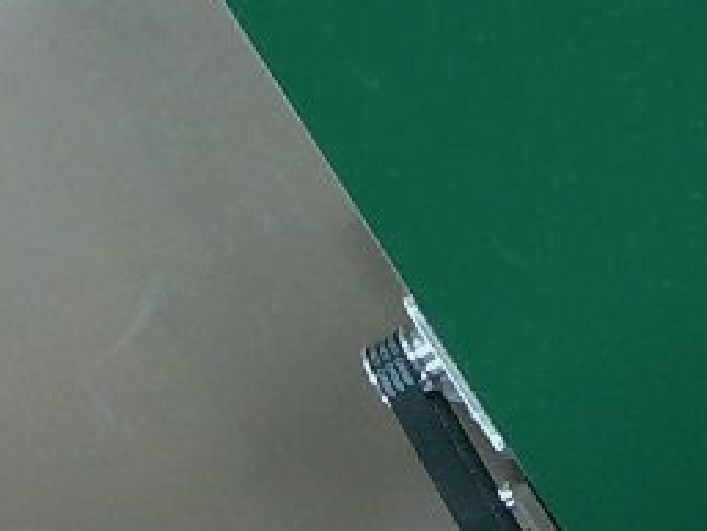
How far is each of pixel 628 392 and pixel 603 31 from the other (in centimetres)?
9.1

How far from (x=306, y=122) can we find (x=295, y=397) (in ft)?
0.402

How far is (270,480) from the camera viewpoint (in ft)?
1.361

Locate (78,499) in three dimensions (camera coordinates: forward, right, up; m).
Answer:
(0.421, -0.086, -0.073)

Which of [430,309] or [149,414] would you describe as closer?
[430,309]

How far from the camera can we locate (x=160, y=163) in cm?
39.2

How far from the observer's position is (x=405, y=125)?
31.0 cm

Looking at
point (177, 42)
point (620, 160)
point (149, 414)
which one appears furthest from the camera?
point (149, 414)

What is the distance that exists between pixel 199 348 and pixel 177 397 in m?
0.018

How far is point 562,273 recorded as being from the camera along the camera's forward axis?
317 millimetres

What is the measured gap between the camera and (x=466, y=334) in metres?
0.322

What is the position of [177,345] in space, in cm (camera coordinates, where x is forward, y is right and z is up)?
(40.6, -5.4, -2.4)

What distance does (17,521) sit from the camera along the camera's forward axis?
42.5 centimetres

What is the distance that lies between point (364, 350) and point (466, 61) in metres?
0.124

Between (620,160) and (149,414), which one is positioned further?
(149,414)

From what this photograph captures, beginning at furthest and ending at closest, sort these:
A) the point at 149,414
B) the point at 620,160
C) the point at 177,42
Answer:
the point at 149,414, the point at 177,42, the point at 620,160

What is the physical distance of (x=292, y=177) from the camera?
390 mm

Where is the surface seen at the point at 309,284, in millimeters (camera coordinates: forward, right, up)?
(398, -13, -6)

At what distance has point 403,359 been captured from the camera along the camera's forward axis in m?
0.357

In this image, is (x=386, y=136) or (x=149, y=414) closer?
(x=386, y=136)

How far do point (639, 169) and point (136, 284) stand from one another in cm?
16.8

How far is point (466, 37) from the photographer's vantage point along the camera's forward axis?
0.997 ft

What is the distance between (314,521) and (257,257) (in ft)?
0.287
